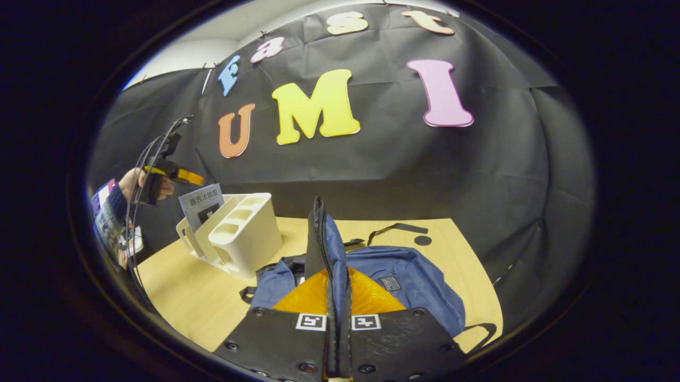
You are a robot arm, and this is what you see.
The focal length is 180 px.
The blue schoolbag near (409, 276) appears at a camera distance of 30.5 cm.
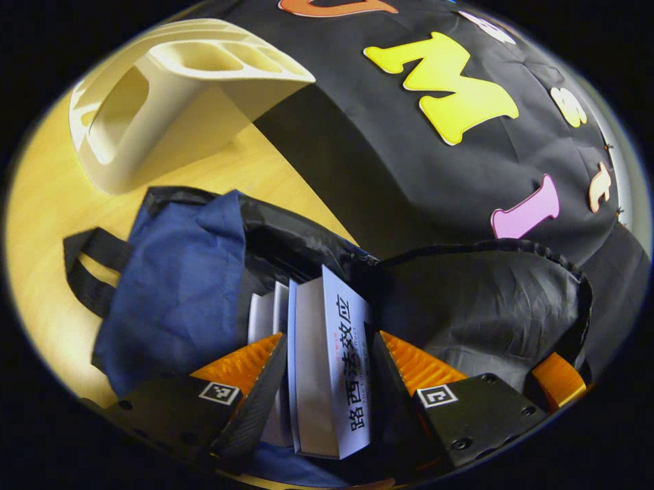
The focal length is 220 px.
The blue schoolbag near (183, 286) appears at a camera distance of 12.6 cm.
